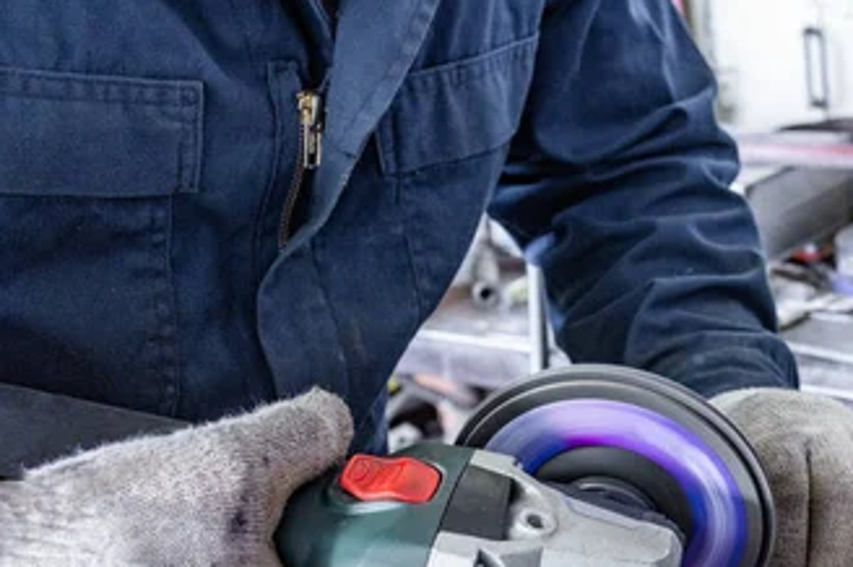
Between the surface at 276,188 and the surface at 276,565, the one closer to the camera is the surface at 276,565.
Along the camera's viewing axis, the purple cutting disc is 119.9 centimetres out.
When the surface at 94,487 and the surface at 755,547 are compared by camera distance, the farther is the surface at 755,547.
